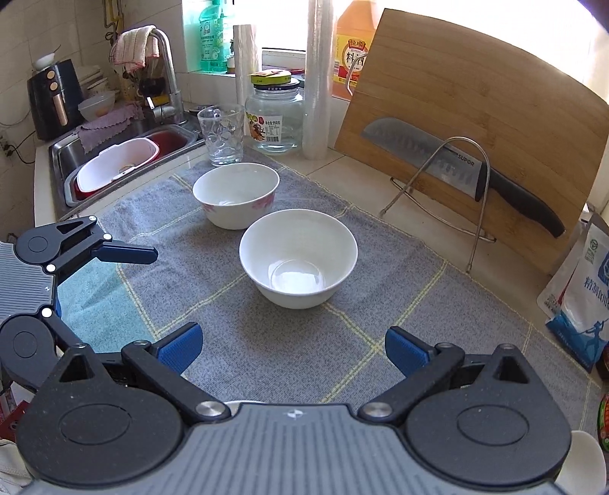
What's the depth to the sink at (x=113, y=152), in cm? approx. 56.7 centimetres
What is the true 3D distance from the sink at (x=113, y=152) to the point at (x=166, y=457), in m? approx. 0.745 metres
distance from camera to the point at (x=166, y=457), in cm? approx. 3.9 centimetres
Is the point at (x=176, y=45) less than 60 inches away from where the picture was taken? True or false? true
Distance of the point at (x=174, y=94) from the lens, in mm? approx. 584 millimetres
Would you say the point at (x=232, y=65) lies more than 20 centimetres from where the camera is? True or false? true
